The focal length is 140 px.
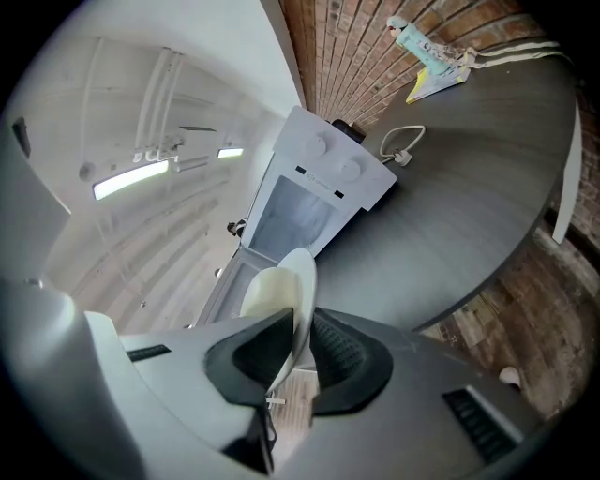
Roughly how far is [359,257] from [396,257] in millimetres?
88

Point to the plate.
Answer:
(282, 292)

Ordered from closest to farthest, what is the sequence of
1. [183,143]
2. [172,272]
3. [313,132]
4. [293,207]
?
[313,132]
[293,207]
[183,143]
[172,272]

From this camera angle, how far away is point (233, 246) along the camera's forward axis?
16.738ft

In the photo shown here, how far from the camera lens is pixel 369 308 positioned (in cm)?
19.3

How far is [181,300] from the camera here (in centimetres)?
419.9

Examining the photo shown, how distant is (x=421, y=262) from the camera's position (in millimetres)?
151

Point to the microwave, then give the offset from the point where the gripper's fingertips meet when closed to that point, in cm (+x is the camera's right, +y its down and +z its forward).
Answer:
[319,192], offset (4.7, -16.0, 21.2)

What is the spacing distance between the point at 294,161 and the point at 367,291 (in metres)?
0.270

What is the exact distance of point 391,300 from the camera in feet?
0.547

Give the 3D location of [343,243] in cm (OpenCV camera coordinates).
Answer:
(10.8, 1.2, 36.1)

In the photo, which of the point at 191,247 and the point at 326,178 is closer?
the point at 326,178

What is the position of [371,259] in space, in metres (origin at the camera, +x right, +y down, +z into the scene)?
(0.127, 0.038, 0.242)

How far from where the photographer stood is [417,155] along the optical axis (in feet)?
0.741

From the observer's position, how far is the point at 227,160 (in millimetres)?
4075

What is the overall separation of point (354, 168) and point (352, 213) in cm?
12.8

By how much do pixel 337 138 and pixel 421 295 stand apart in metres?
0.269

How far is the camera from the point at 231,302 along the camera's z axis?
1.173 feet
